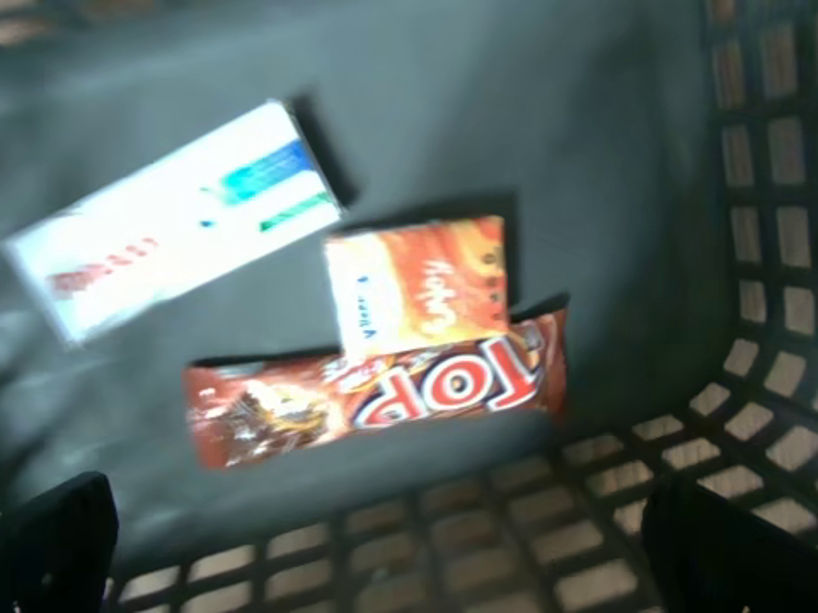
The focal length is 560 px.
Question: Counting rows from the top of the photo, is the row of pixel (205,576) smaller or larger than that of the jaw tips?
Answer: The row number is larger for pixel (205,576).

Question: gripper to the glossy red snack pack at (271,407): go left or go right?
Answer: Left!

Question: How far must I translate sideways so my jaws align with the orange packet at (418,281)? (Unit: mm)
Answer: 18mm to the right, roughly.

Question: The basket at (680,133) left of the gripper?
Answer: Nope.

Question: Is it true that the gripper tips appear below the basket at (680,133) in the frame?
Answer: Yep.

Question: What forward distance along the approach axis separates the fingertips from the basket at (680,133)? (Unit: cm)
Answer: The basket at (680,133) is 19.1cm ahead.

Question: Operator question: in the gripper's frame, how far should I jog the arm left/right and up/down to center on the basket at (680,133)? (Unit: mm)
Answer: It's 140mm to the right and 33mm up.

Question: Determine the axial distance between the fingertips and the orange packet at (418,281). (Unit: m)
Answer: About 0.147m along the axis.

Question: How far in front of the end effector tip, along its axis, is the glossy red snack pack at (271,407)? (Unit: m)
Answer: 0.135m or so.

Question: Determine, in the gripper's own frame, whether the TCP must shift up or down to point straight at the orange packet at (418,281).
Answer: Go down.

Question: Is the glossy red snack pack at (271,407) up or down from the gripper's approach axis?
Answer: It's down.

